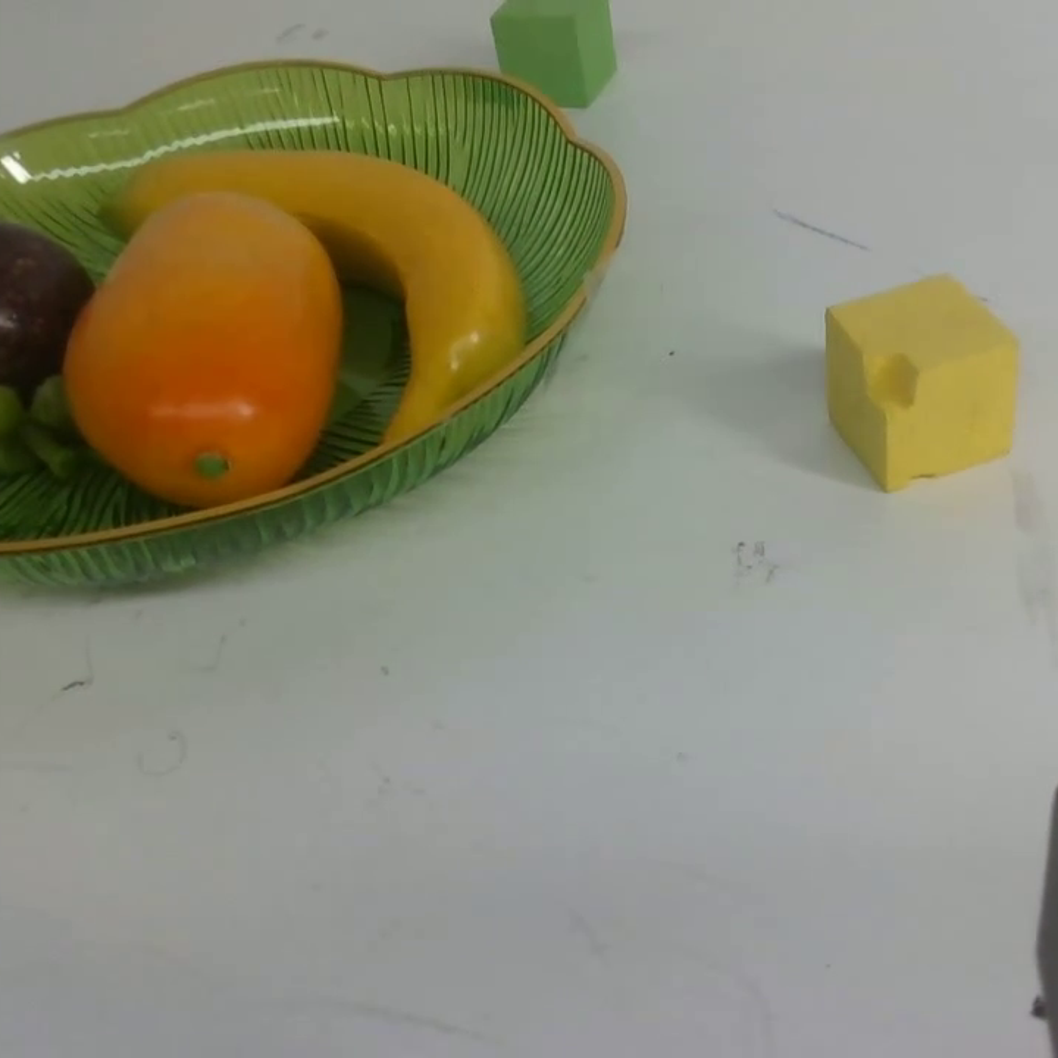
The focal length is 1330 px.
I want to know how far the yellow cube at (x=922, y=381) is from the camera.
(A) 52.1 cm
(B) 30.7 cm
(B) 30.7 cm
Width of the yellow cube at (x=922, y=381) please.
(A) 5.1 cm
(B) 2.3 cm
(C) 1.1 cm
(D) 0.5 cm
(A) 5.1 cm
